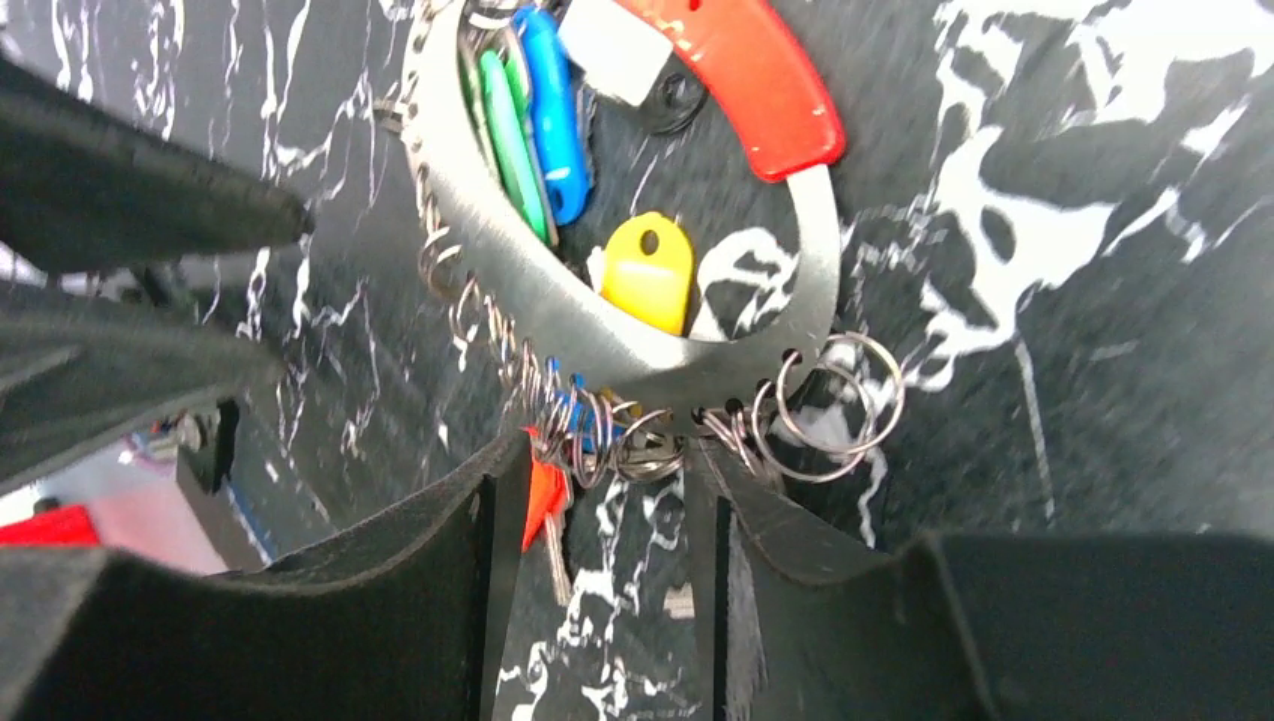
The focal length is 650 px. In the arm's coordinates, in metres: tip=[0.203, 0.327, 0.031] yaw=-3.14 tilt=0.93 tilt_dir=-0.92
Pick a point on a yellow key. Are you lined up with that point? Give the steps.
Yellow key: pixel (648, 277)
Spot straight below the gripper: (621, 437)
Offset right in the picture ≈ 0.005 m
Offset up in the picture ≈ 0.037 m
Picture right, in the arm's axes = (cos(yaw), sin(yaw)) = (cos(-3.14), sin(-3.14)) = (-1.000, -0.002)
Picture up, in the arm's axes = (-sin(yaw), cos(yaw)) = (0.002, -1.000)
Move = offset right * picture right + offset up * picture up = 0.005 * (-1.000, -0.002) + 0.037 * (0.002, -1.000) = (-0.005, -0.037) m
Goal = tip + move = (0.203, 0.327) + (-0.005, -0.037) = (0.198, 0.290) m
Length of the move = sqrt((-0.005)^2 + (-0.037)^2) = 0.037 m
Lined up (within 0.02 m)? 0.037 >= 0.02, so no
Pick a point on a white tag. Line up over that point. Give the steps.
White tag: pixel (621, 51)
Spot straight below the gripper: (621, 437)
Offset right in the picture ≈ -0.001 m
Offset up in the picture ≈ 0.086 m
Picture right, in the arm's axes = (cos(yaw), sin(yaw)) = (cos(-3.14), sin(-3.14)) = (-1.000, -0.002)
Picture up, in the arm's axes = (-sin(yaw), cos(yaw)) = (0.002, -1.000)
Move = offset right * picture right + offset up * picture up = -0.001 * (-1.000, -0.002) + 0.086 * (0.002, -1.000) = (0.001, -0.086) m
Goal = tip + move = (0.203, 0.327) + (0.001, -0.086) = (0.204, 0.241) m
Length of the move = sqrt(0.001^2 + (-0.086)^2) = 0.086 m
Lined up before moving (within 0.02 m)? 0.086 >= 0.02, so no
